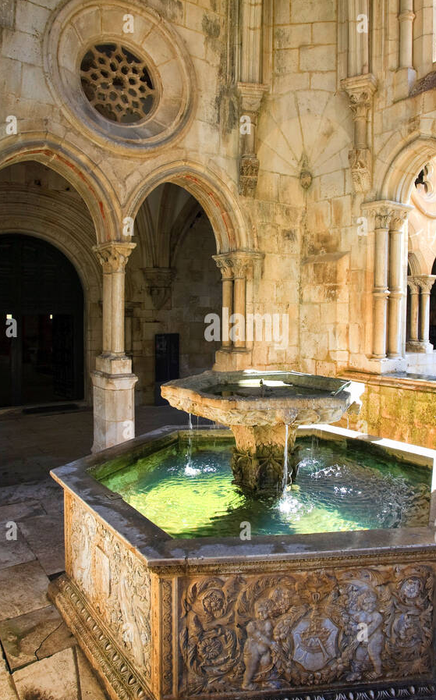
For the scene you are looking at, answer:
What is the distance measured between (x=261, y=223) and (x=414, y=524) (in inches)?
189

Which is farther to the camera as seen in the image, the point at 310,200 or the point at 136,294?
the point at 136,294

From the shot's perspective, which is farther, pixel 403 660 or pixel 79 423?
pixel 79 423

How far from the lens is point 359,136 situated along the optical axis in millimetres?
6217

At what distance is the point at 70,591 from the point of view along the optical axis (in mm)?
3036

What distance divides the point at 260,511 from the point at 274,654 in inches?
35.7

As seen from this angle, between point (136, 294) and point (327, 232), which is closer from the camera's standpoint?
point (327, 232)

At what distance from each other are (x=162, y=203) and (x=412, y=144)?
201 inches

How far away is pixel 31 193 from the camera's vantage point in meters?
8.86

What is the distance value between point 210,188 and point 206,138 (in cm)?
55

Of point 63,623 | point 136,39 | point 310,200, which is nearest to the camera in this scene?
point 63,623

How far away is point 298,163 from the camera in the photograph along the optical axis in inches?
274

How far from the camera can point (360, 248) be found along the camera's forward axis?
6.44m

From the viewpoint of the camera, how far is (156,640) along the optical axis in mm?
2132

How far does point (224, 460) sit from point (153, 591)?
190cm

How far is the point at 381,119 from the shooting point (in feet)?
20.1

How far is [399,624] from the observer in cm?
224

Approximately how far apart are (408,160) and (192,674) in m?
5.56

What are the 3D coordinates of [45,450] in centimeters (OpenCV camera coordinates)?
(-216, 127, 689)

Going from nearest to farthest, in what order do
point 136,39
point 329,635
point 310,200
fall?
point 329,635 < point 136,39 < point 310,200

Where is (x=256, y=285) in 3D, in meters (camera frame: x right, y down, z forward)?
(0.50, -0.82, 6.87)

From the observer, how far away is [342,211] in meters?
6.63

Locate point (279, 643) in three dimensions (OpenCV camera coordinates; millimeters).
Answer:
(256, 1214, 2194)
